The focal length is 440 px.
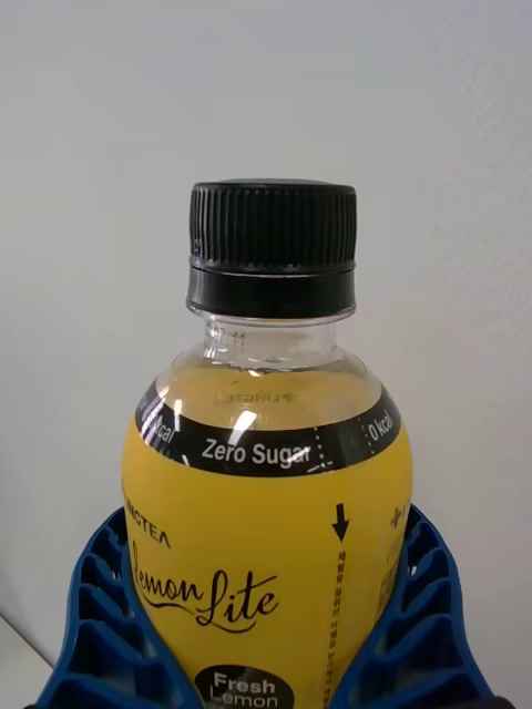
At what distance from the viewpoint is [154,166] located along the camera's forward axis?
28.7cm

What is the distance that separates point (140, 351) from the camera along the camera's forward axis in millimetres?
334

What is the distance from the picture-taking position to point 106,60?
0.28 meters

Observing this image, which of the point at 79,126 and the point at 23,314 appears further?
the point at 23,314

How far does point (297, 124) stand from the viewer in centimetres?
23.9

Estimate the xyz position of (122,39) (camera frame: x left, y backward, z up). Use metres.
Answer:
(0.090, -0.271, 0.200)

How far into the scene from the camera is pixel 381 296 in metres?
0.24

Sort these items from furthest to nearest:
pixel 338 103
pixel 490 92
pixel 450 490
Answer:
pixel 450 490
pixel 338 103
pixel 490 92

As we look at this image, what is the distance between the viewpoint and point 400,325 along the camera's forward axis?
0.803 feet

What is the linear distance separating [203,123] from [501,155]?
167 mm

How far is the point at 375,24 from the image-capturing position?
0.21m

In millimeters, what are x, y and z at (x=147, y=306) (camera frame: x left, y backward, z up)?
(86, -319, 36)

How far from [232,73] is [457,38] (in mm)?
119

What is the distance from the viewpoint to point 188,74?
25.8 centimetres

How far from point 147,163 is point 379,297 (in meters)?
0.18

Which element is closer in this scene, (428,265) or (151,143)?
(428,265)
